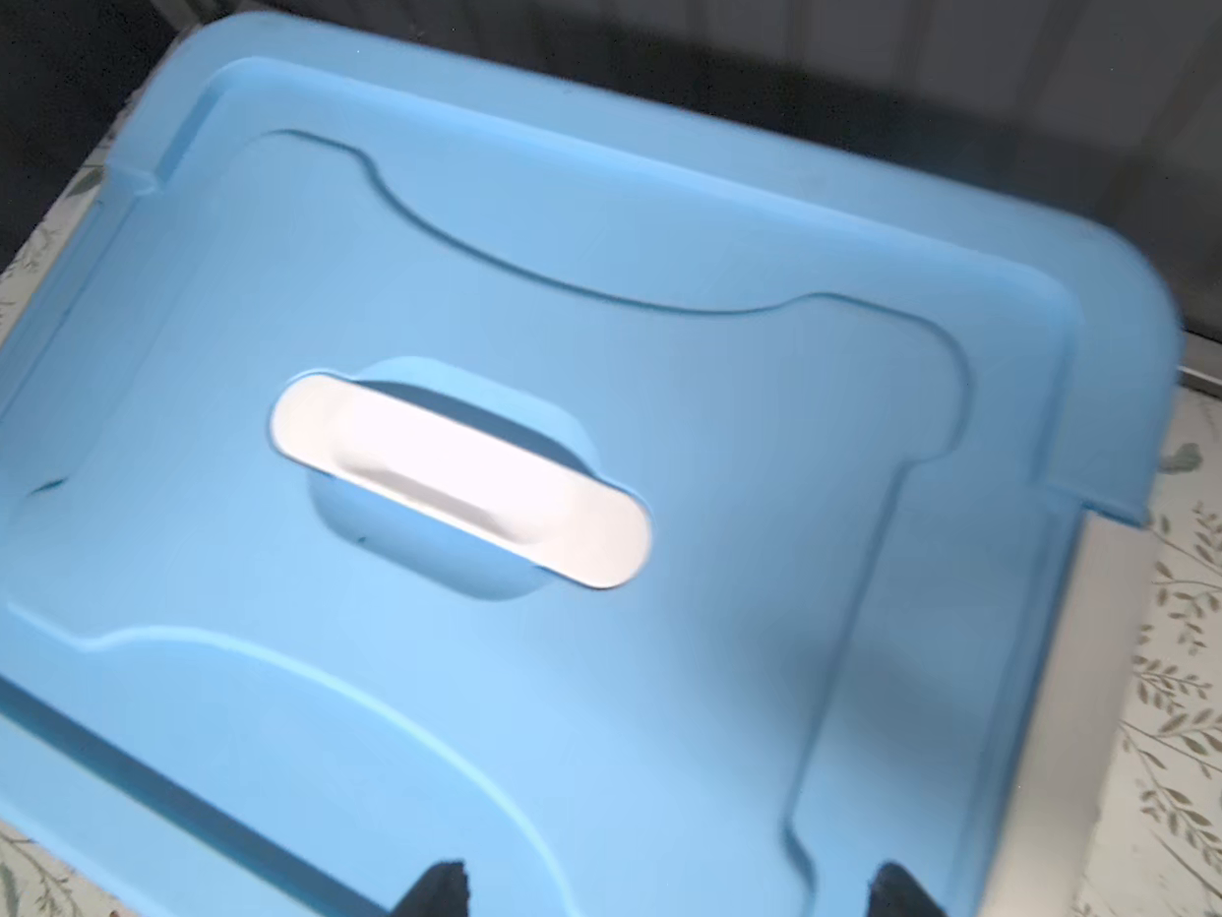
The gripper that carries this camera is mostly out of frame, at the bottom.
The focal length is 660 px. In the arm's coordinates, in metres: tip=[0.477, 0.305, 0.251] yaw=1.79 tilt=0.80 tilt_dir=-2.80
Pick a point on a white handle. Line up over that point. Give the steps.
White handle: pixel (460, 484)
Spot straight below the gripper: (690, 849)
Error right in the image ≈ -0.060 m
Error up in the image ≈ 0.082 m
Image right, in the arm's axes = (cos(yaw), sin(yaw)) = (cos(1.79), sin(1.79)) = (-0.217, 0.976)
Image up, in the arm's axes = (-sin(yaw), cos(yaw)) = (-0.976, -0.217)
Move = error right · image right + error up · image up = -0.060 · (-0.217, 0.976) + 0.082 · (-0.976, -0.217) = (-0.067, -0.076) m
Target = tip + move = (0.477, 0.305) + (-0.067, -0.076) = (0.410, 0.229) m
Length of the move = √((-0.067)² + (-0.076)²) = 0.101 m
Lined up already (within 0.02 m)? 0.101 ≥ 0.02, so no
